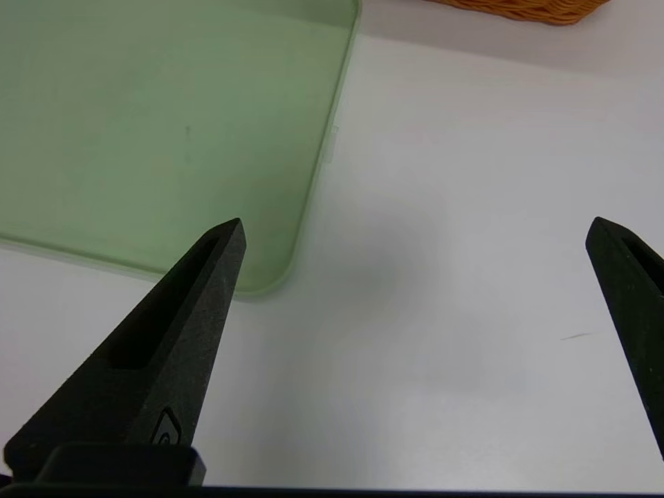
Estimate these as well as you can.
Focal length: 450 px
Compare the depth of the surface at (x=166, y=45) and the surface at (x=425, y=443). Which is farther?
The surface at (x=166, y=45)
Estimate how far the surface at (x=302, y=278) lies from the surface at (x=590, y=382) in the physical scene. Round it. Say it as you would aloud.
Twenty-one centimetres
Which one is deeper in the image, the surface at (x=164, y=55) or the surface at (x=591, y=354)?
The surface at (x=164, y=55)
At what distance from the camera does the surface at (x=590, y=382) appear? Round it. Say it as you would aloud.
Twenty-eight centimetres
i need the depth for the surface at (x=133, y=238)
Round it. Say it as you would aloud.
Thirty-four centimetres
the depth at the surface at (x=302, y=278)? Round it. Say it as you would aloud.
Thirty-two centimetres
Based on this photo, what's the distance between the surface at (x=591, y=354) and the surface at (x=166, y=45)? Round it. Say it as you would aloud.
Forty centimetres
